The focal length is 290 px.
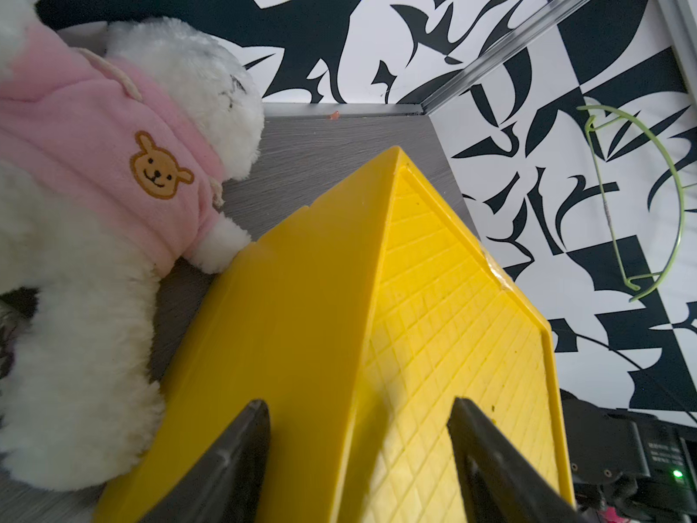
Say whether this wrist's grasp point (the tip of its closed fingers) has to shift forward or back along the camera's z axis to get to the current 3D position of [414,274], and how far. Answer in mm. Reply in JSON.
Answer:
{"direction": "forward", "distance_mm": 35}

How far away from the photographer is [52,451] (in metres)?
0.154

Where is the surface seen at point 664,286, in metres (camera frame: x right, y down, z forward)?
(0.702, 0.052, 0.632)

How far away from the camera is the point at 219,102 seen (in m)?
0.213

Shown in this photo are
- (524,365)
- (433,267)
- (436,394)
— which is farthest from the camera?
(524,365)

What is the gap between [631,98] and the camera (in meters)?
0.563

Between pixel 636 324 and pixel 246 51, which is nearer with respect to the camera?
pixel 246 51

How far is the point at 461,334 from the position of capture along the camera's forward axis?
144 mm

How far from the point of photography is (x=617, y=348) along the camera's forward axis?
729 mm

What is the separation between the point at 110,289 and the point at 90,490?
0.435 feet

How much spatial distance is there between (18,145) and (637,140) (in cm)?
88.9

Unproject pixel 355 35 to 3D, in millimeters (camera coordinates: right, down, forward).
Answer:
(10, -283, 380)

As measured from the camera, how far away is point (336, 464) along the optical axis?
75mm

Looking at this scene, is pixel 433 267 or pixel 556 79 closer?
pixel 433 267

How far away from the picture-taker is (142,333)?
0.185 meters

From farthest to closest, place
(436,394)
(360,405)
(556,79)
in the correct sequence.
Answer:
(556,79), (436,394), (360,405)

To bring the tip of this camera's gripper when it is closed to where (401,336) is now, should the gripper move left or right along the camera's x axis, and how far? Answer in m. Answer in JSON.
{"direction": "right", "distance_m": 0.018}

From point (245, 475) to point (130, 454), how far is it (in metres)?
0.136

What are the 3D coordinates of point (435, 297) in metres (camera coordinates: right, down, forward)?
(0.042, 0.016, 0.138)

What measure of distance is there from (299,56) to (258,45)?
0.206 ft

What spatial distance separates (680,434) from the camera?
272 mm

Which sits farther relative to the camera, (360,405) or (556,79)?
(556,79)

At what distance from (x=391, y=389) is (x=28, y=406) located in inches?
7.18

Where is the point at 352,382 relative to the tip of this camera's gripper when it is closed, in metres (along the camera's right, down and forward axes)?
(-0.001, -0.015, -0.011)

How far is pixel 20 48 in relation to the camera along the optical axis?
0.469 ft

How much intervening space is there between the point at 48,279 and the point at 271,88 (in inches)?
12.92

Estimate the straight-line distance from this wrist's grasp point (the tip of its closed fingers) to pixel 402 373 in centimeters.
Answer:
2.2
